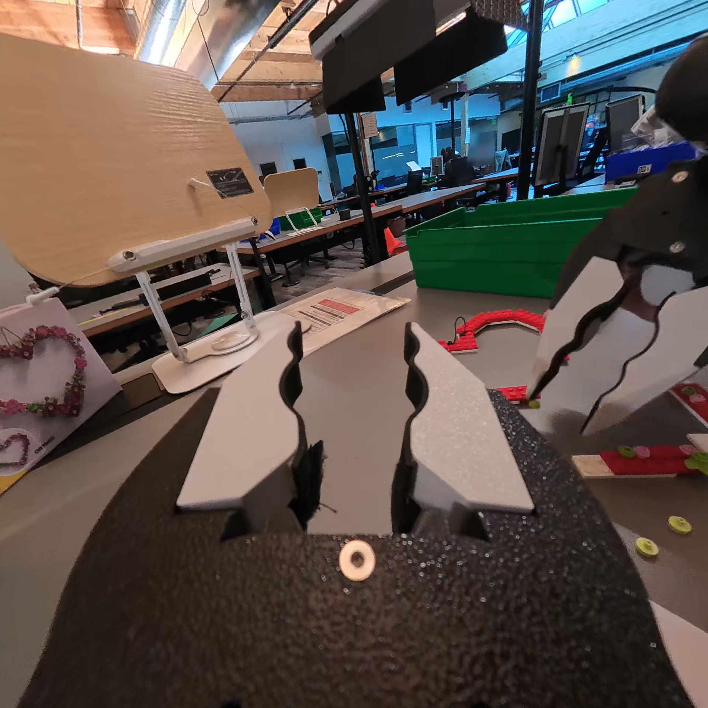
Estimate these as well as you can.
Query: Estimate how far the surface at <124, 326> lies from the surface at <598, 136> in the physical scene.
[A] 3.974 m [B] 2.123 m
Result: [A]
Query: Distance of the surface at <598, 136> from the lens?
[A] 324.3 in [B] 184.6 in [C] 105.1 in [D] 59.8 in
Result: [C]
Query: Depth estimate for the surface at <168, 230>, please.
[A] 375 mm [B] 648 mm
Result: [A]
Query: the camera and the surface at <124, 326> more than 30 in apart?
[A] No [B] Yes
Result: [B]
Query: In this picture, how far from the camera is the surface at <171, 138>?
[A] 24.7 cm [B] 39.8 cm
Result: [B]
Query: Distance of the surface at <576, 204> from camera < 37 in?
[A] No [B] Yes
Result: [B]
